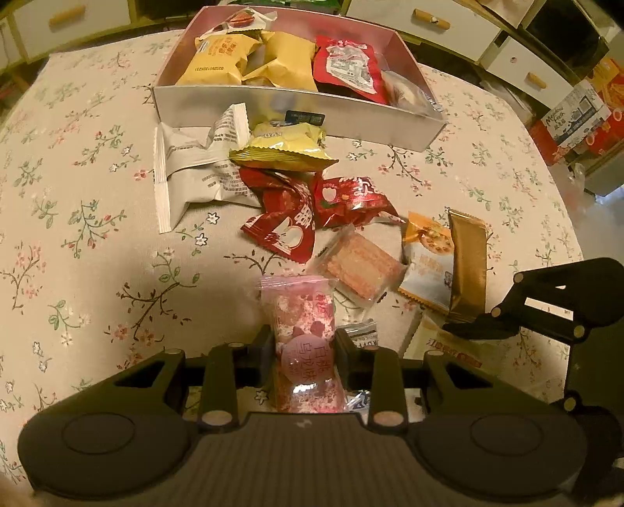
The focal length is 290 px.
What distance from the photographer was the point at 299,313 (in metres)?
0.142

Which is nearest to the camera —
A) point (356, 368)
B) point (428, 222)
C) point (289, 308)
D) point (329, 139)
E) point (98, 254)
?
point (356, 368)

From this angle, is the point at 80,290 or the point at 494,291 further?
the point at 494,291

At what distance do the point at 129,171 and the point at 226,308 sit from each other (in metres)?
0.132

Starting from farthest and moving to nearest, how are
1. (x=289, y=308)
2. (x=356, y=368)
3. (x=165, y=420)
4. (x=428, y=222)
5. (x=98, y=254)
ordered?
(x=428, y=222), (x=98, y=254), (x=289, y=308), (x=356, y=368), (x=165, y=420)

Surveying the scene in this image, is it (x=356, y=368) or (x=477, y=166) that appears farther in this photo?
(x=477, y=166)

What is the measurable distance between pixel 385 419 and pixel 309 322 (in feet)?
0.274

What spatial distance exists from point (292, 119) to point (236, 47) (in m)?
0.096

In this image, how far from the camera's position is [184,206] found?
6.78 inches

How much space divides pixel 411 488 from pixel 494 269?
24.8 centimetres

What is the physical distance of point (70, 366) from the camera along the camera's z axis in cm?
13.7

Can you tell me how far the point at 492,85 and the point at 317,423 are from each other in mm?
1126

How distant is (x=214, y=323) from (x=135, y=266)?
0.067m

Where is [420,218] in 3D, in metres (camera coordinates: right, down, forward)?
(0.090, -0.037, 0.208)

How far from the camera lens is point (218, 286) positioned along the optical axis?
0.178 meters

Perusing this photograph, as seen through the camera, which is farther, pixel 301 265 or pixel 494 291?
pixel 494 291

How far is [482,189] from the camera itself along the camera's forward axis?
258 mm

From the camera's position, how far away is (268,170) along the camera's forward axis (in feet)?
0.593

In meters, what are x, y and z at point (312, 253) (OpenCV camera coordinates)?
(0.007, -0.009, 0.194)

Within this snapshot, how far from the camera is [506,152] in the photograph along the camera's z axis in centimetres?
30.0

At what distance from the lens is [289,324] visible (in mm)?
139

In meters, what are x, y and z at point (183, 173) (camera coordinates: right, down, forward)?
(-0.073, -0.057, 0.161)

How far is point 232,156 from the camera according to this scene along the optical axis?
0.533 ft
